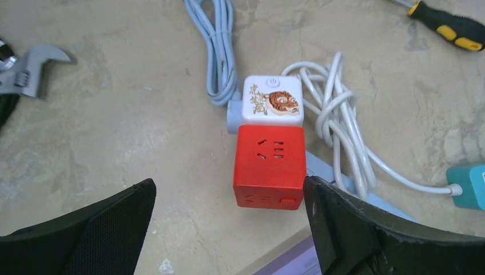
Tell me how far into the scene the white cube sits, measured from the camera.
230 millimeters.
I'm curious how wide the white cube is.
55 millimeters.
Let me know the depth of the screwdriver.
297 millimeters.
